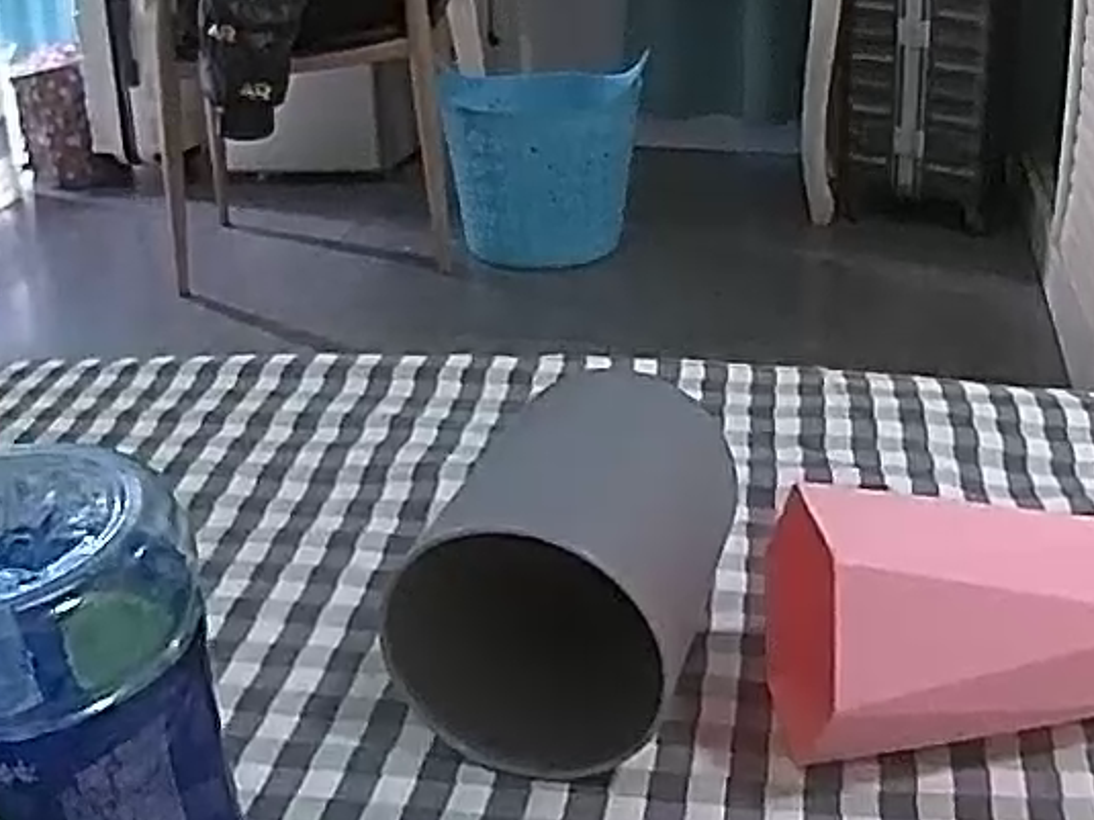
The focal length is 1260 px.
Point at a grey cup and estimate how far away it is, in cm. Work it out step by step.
Position in the image: (559, 600)
Endpoints: (470, 762), (653, 376)
Apparent size = √((653 − 470)² + (762 − 376)²) = 427 px
True size ≈ 11.5 cm
Distance from the camera = focal length × true size / apparent size = 1260 × 11.5 / 427 = 33.9 cm
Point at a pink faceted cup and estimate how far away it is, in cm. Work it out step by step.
Position in the image: (968, 620)
Endpoints: (956, 499), (983, 741)
Apparent size = √((983 − 956)² + (741 − 499)²) = 244 px
True size ≈ 5.9 cm
Distance from the camera = focal length × true size / apparent size = 1260 × 5.9 / 244 = 30.5 cm
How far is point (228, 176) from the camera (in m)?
2.429
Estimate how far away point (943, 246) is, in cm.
219.8
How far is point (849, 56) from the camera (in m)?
2.164
